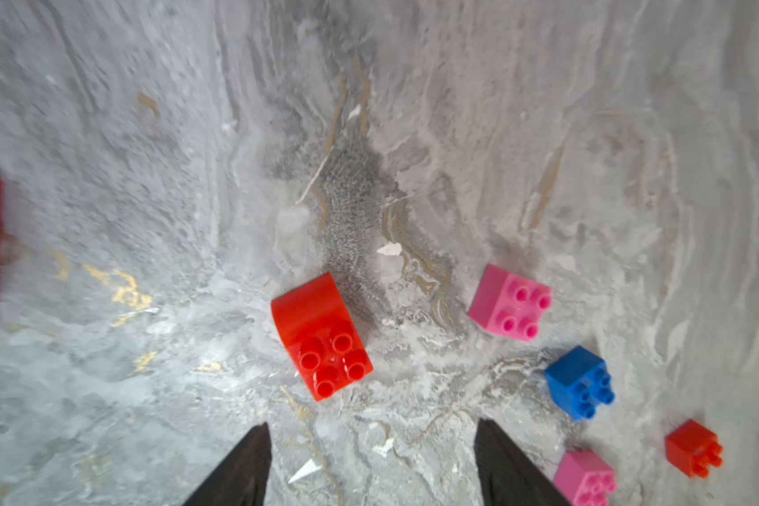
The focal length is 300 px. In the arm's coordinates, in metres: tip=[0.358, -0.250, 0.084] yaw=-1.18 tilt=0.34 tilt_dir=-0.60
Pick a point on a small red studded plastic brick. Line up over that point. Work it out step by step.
Small red studded plastic brick: at (314, 323)
Where the gripper would land: (346, 357)
Gap right in the picture ≈ -0.013 m
Gap up in the picture ≈ 0.015 m
Picture right, in the arm's axes = (cos(yaw), sin(yaw)) = (cos(-1.18), sin(-1.18)) = (0.381, -0.925)
Picture up, in the arm's axes = (-sin(yaw), cos(yaw)) = (0.925, 0.381)
Move = gap right · picture right + gap up · picture up = -0.013 · (0.381, -0.925) + 0.015 · (0.925, 0.381) = (0.009, 0.018) m
Target = tip + move = (0.358, -0.250) + (0.009, 0.018) = (0.367, -0.232) m
Distance to move = √(0.009² + 0.018²) = 0.02012 m
Lined up before the move (within 0.02 m)? 0.02012 ≥ 0.02, so no
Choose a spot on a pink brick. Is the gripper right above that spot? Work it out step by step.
Pink brick: at (510, 302)
Where the gripper would land: (346, 357)
Gap right in the picture ≈ 0.087 m
Gap up in the picture ≈ 0.014 m
Picture right, in the arm's axes = (cos(yaw), sin(yaw)) = (cos(-1.18), sin(-1.18)) = (0.381, -0.925)
Picture up, in the arm's axes = (-sin(yaw), cos(yaw)) = (0.925, 0.381)
Move = gap right · picture right + gap up · picture up = 0.087 · (0.381, -0.925) + 0.014 · (0.925, 0.381) = (0.046, -0.075) m
Target = tip + move = (0.358, -0.250) + (0.046, -0.075) = (0.404, -0.325) m
Distance to move = √(0.046² + (-0.075)²) = 0.088 m
Lined up (within 0.02 m)? 0.088 ≥ 0.02, so no
